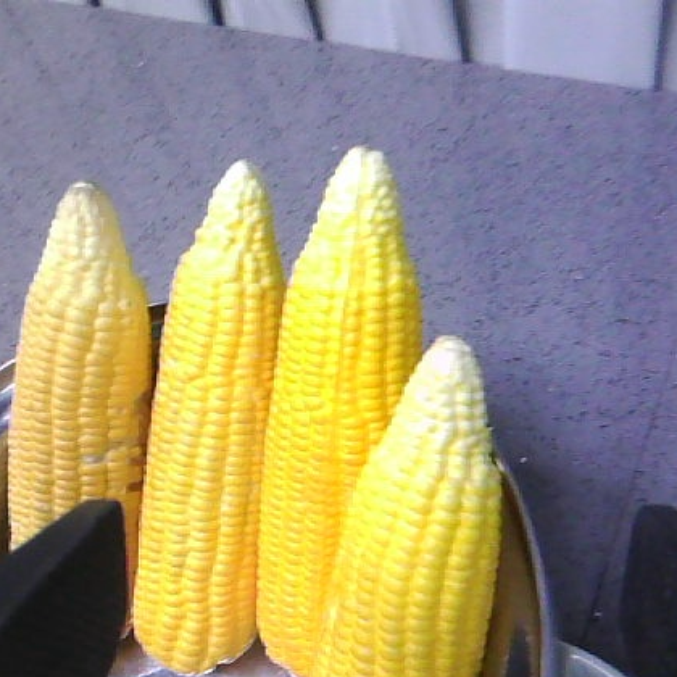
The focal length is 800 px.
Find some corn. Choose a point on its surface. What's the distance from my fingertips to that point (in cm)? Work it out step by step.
Where the fingertips would meet: pixel (383, 561), depth: about 12.0 cm
Corn: pixel (199, 516), depth: about 26.7 cm
Ahead = object depth - fingertip depth = 26.7 - 12.0 = 14.7 cm
Right of the fingertips: about -6.1 cm
Down from the fingertips: about 2.1 cm
Distance = sqrt(ahead^2 + right^2 + down^2) = sqrt(14.7^2 + (-6.1)^2 + 2.1^2) = 16.1 cm
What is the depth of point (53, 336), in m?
0.25
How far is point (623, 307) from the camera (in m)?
0.43
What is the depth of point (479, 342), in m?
0.43
